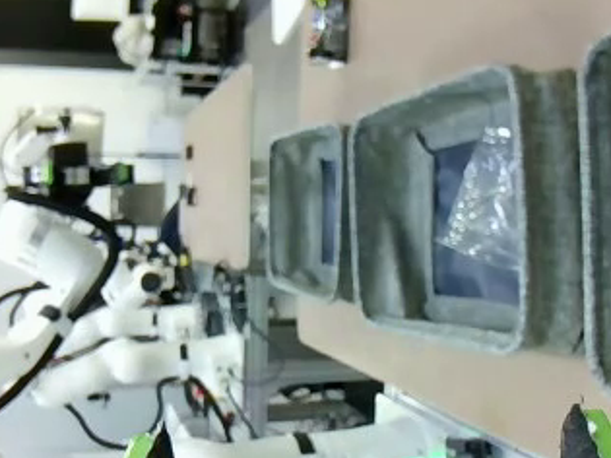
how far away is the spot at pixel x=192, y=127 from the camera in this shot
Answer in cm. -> 275.4 centimetres.
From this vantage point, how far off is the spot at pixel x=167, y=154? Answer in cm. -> Roughly 588.2 centimetres.
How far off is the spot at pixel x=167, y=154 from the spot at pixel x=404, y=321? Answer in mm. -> roughly 5398 millimetres
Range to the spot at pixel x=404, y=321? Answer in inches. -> Somewhere near 26.8 inches.
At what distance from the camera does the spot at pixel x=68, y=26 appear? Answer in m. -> Approximately 5.623 metres.
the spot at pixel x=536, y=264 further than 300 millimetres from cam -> yes
